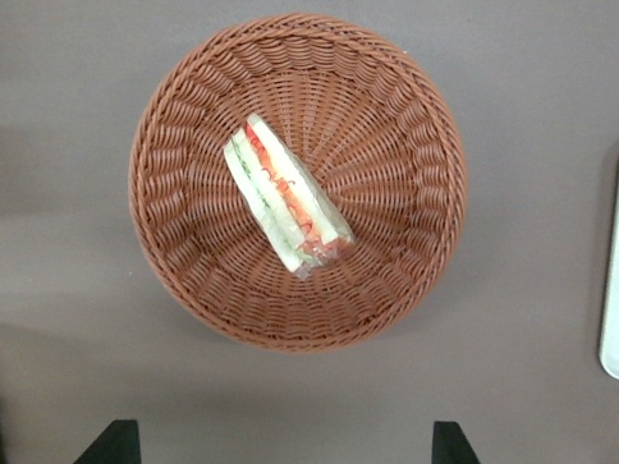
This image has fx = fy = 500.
Say how much deeper pixel (125, 201) sits than the sandwich at pixel (287, 196). Give it in cm. 10.4 cm
I'm checking: pixel (183, 37) further than 24 cm from the camera? Reply YES or NO. YES
Pixel (499, 5) and pixel (436, 329): which of them is farther from the lens? Pixel (436, 329)
How far does the camera sit from pixel (592, 182)? Give it in cm. 47.9 cm
What is the depth value of pixel (540, 244)? Give it in cm. 49.3 cm
Let me know the depth of pixel (235, 200). Give it in cm. 47.3 cm
